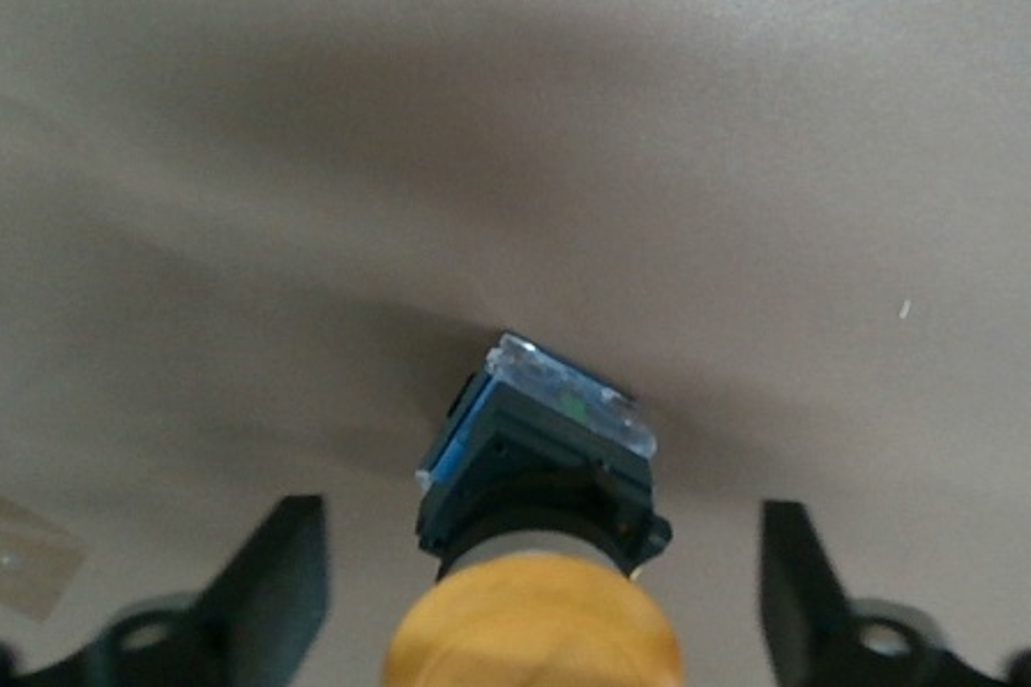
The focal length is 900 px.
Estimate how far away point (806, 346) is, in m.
0.188
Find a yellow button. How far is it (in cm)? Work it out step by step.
Pixel: (536, 655)
Endpoints: (388, 657), (679, 657)
Apparent span = 679 - 388 = 291 px
True span ≈ 3.7 cm
Depth = focal length * true span / apparent span = 900 * 3.7 / 291 = 11.4 cm
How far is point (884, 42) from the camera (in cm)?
17.3
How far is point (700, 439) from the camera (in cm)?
19.1
